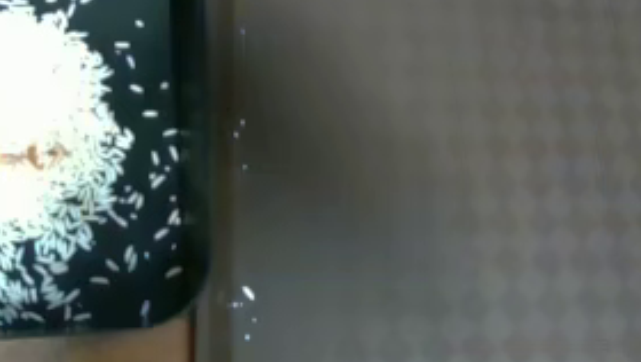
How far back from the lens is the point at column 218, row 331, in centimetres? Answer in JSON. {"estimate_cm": 28.9}
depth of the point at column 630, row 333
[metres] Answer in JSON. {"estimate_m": 0.323}
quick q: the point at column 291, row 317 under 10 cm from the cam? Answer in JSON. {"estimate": false}
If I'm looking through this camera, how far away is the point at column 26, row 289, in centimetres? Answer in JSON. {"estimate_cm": 27.9}
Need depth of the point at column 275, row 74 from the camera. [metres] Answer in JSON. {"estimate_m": 0.325}
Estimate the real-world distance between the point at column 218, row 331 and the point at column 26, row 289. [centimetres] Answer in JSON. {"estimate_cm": 7.4}
